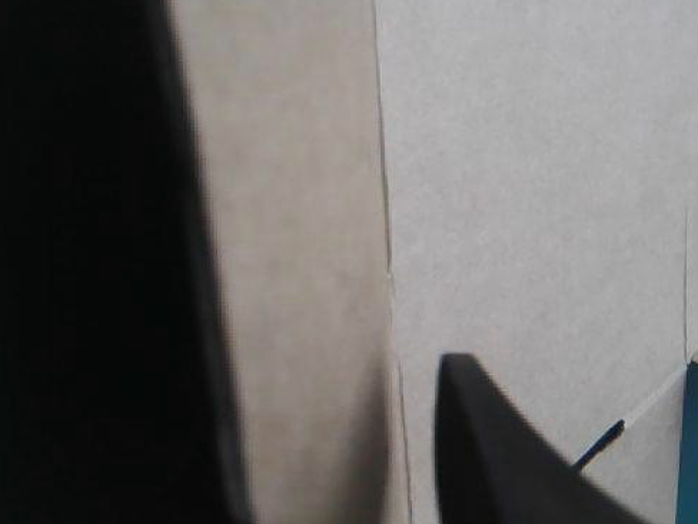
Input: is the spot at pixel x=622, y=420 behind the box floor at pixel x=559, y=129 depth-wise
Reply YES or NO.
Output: YES
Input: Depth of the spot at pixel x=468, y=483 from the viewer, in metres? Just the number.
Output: 0.091
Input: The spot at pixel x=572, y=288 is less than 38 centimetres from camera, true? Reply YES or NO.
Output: YES
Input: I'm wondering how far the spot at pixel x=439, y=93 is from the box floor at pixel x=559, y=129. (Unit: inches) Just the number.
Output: 2.3
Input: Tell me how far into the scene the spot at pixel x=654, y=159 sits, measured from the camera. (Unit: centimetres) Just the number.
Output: 25.6
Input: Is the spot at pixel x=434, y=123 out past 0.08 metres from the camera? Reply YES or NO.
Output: YES
